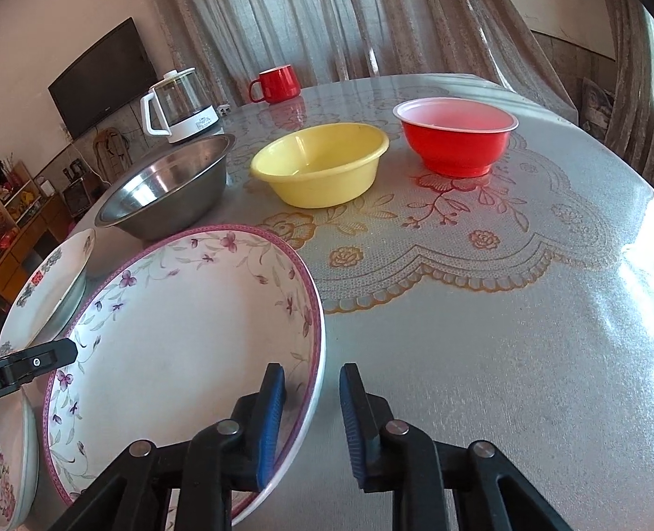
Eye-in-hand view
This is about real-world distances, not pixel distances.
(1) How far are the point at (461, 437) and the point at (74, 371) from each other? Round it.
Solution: 25 cm
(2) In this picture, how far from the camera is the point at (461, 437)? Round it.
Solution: 10 cm
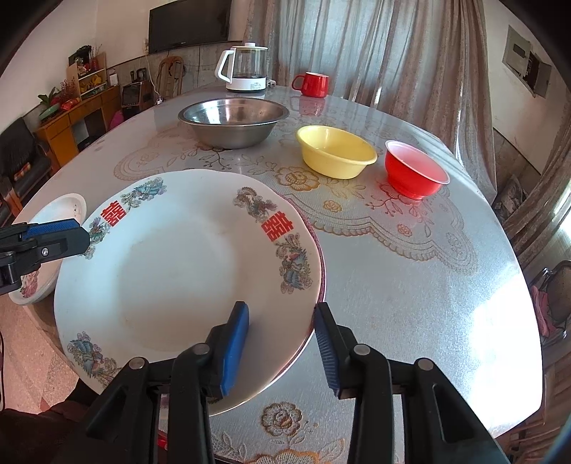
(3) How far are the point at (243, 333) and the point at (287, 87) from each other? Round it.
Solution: 89 cm
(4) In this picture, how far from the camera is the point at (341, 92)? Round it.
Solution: 142 cm
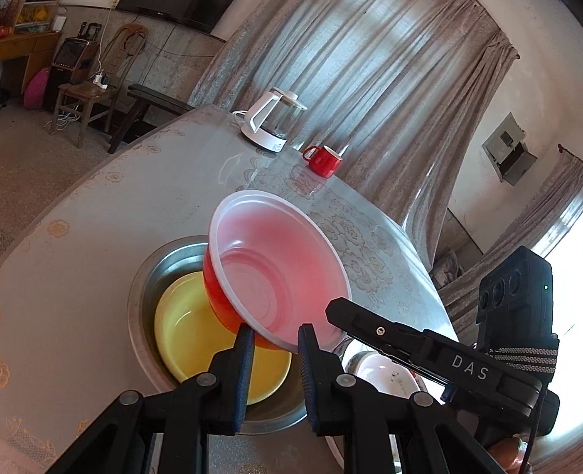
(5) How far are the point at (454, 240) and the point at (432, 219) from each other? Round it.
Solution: 93 cm
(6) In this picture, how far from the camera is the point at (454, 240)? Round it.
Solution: 262 cm
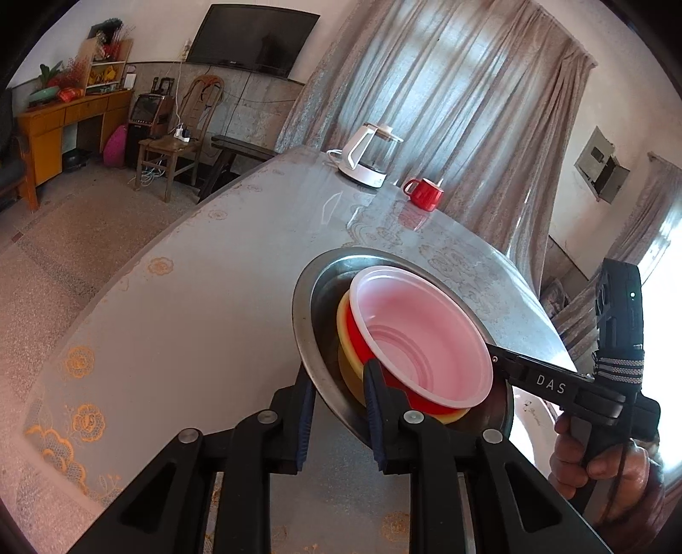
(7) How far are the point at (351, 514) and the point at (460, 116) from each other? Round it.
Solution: 210 cm
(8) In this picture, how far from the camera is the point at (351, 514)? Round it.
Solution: 13 cm
